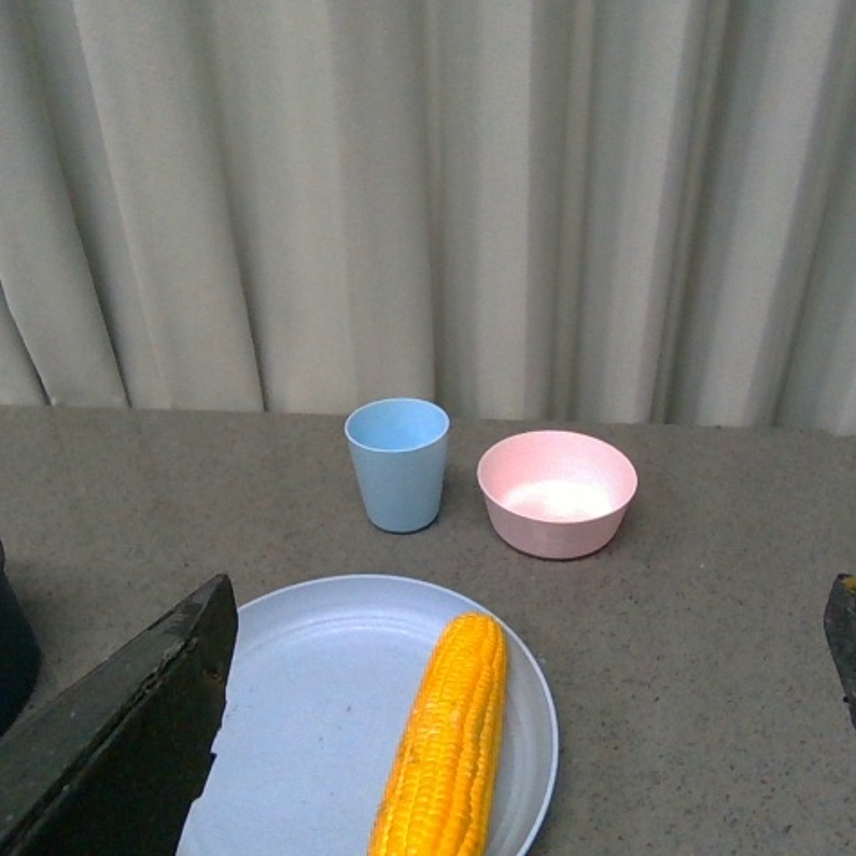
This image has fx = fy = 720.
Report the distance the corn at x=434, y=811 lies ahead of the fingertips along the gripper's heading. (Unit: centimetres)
10.8
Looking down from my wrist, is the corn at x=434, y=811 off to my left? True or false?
True.
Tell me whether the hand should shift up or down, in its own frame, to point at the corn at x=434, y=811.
down
